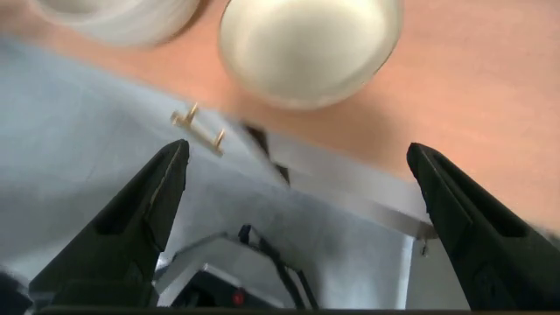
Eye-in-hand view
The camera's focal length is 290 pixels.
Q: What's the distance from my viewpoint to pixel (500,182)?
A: The depth is 18.4 cm.
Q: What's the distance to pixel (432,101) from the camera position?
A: Its depth is about 21.0 cm.
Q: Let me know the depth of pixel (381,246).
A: Estimated at 88.3 cm.
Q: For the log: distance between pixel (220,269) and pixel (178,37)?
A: My estimate is 61.7 cm.
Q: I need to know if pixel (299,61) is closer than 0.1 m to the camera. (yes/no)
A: no
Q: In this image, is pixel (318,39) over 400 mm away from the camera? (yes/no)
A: no
